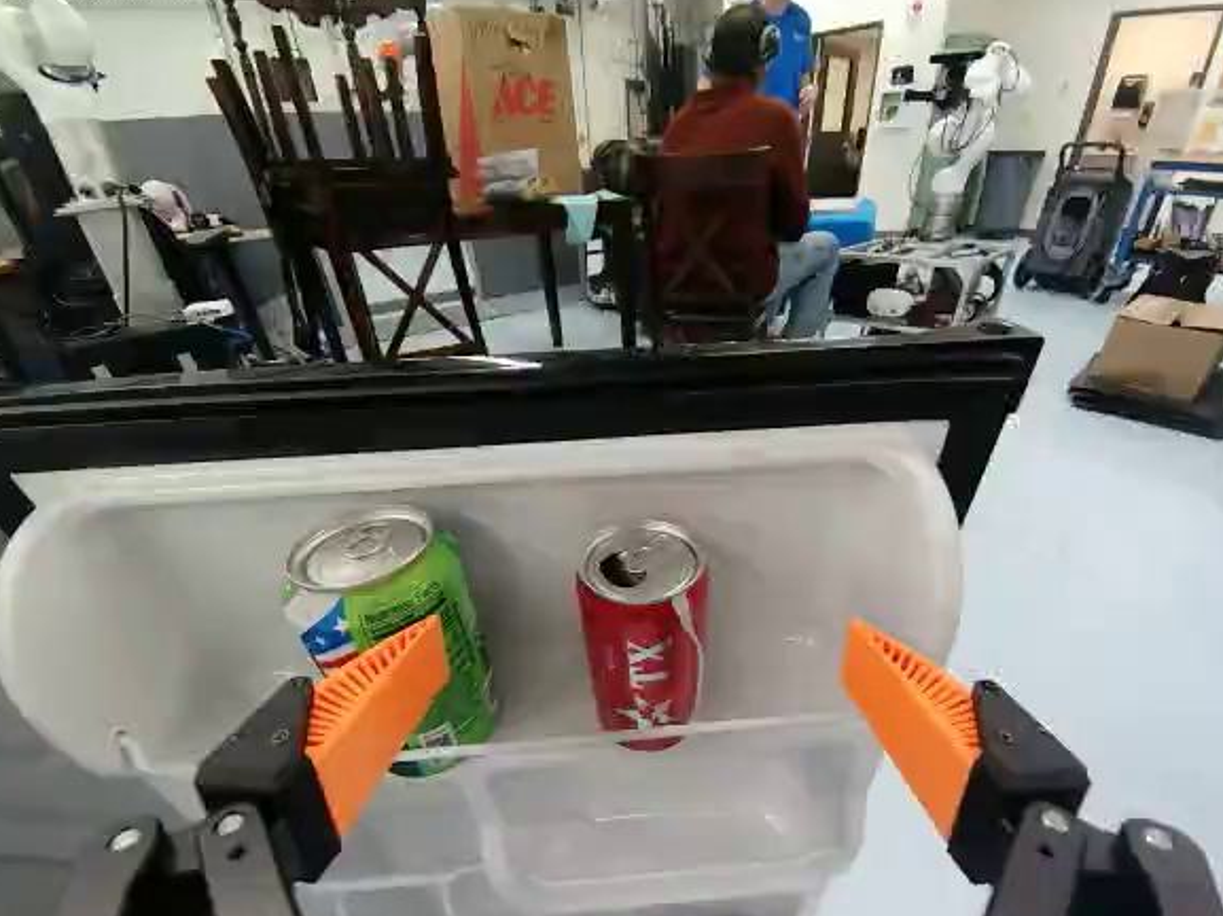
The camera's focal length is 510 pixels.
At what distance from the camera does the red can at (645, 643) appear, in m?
0.201 meters

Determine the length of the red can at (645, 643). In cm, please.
9.3 centimeters

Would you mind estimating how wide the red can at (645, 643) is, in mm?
51 millimeters

